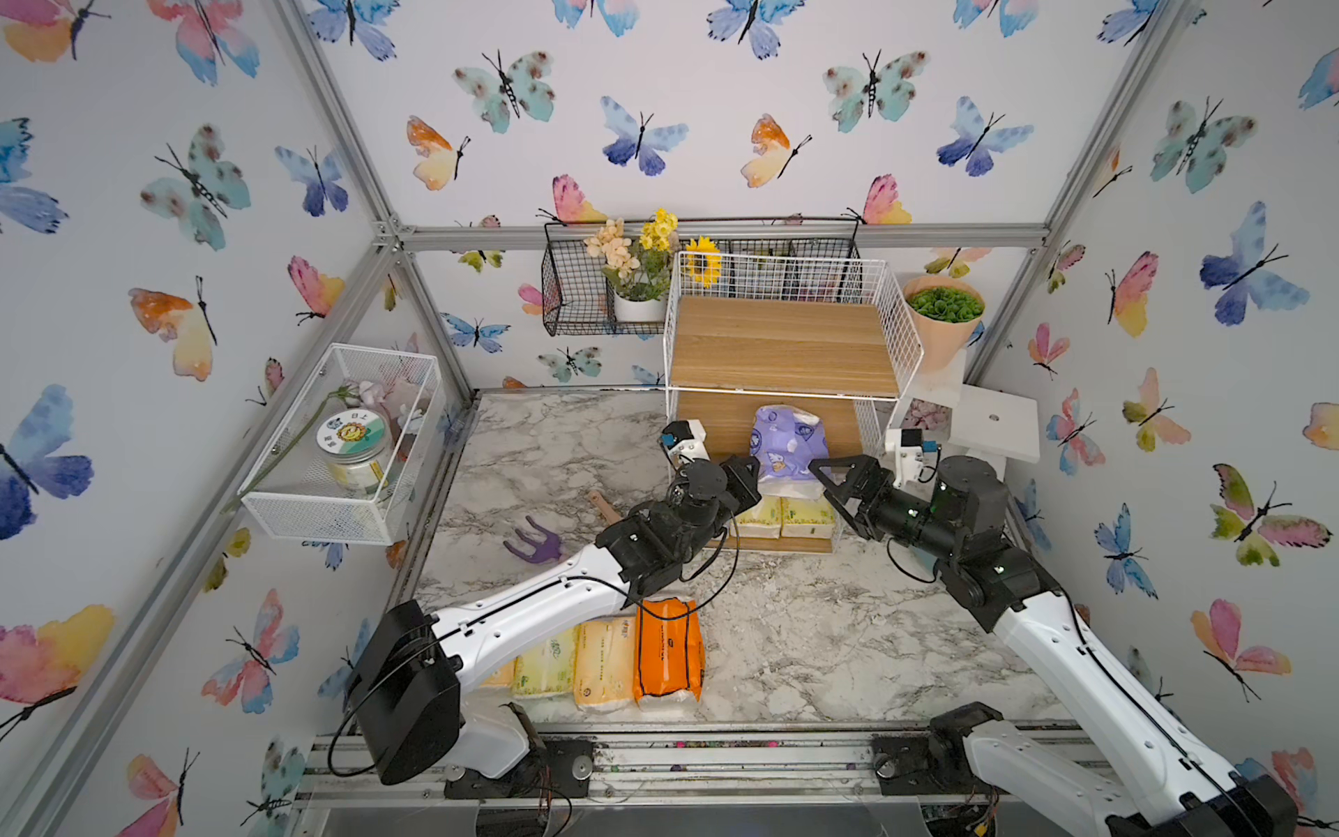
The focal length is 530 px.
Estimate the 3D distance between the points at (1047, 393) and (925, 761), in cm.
68.9
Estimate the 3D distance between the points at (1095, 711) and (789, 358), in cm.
47.7
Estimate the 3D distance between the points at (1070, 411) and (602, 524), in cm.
87.2
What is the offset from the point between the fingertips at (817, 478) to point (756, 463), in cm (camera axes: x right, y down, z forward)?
-8.1, -2.0, 2.6
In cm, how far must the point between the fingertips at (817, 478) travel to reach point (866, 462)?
10.0
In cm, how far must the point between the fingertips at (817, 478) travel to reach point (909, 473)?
11.8
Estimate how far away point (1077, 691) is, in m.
0.463
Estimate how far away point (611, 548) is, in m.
0.555
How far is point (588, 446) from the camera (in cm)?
113.4
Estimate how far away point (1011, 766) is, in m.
0.577
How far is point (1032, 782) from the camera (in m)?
0.541
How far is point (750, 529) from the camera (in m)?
0.948
